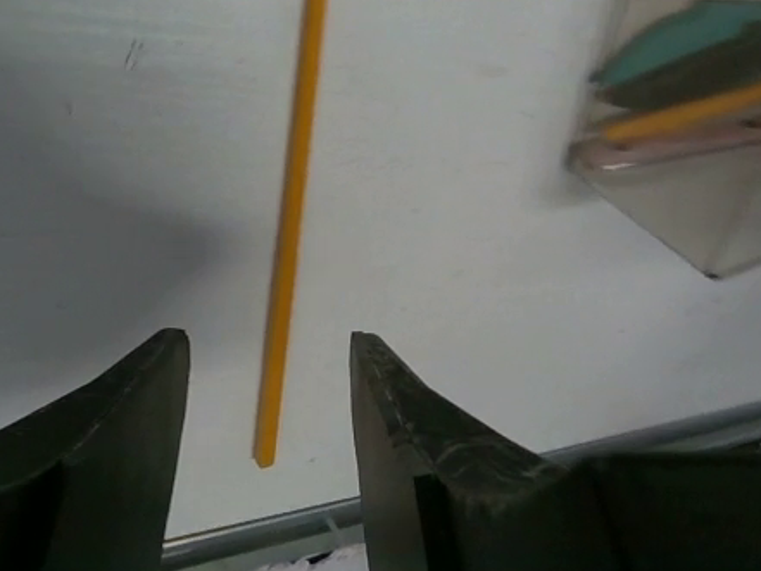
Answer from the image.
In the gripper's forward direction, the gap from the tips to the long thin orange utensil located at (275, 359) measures 4.3 centimetres.
